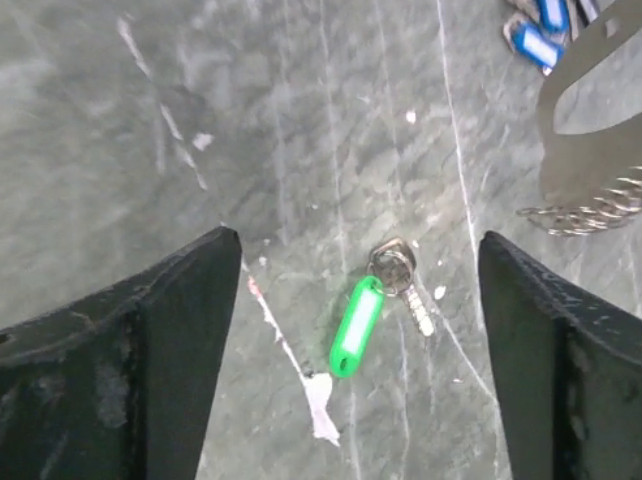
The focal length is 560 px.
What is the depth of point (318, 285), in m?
0.266
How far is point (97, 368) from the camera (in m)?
0.074
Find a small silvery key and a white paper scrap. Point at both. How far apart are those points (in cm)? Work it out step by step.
Small silvery key: at (406, 288), depth ≈ 28.7 cm
White paper scrap: at (319, 407), depth ≈ 25.6 cm
Gap in the image plane ≈ 6.4 cm
Depth gap = 28.7 - 25.6 = 3.1 cm
Distance = √(gap in the image plane² + depth gap²) = √(6.4² + 3.1²) = 7.1 cm
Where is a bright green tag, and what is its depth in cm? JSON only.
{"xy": [357, 327], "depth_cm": 26.2}
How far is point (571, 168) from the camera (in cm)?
24.9
